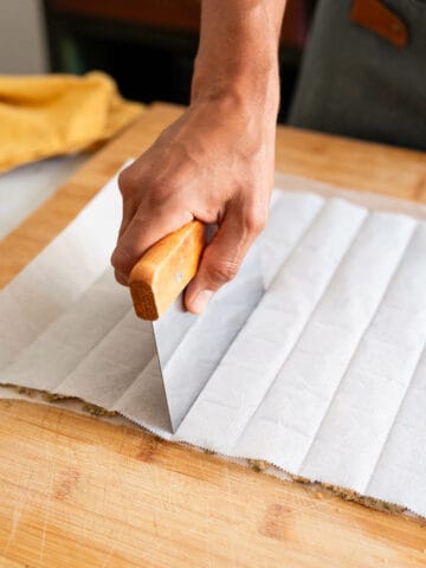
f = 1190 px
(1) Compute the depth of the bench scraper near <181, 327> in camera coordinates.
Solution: Roughly 74.3 centimeters
